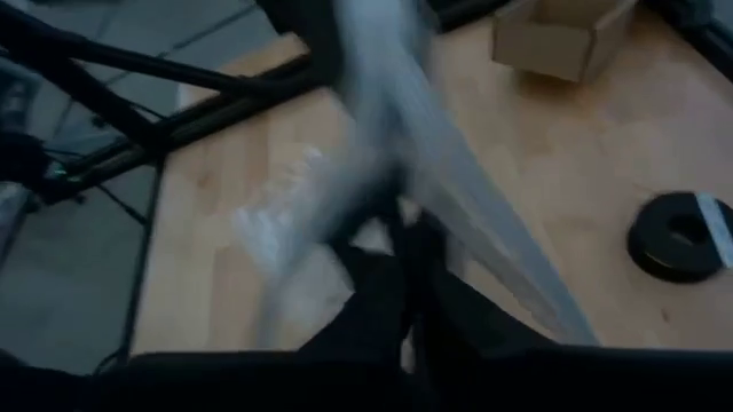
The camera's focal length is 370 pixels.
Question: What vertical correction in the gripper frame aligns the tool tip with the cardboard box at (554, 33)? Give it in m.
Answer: 0.089 meters up

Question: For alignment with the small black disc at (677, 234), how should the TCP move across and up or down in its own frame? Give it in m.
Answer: 0.228 meters to the right, 0.064 meters down

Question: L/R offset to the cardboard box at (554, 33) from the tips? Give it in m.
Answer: 0.172 meters to the right

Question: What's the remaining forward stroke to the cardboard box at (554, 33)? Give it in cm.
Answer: 30.6 centimeters

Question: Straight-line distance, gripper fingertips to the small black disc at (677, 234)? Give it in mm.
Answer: 289 millimeters

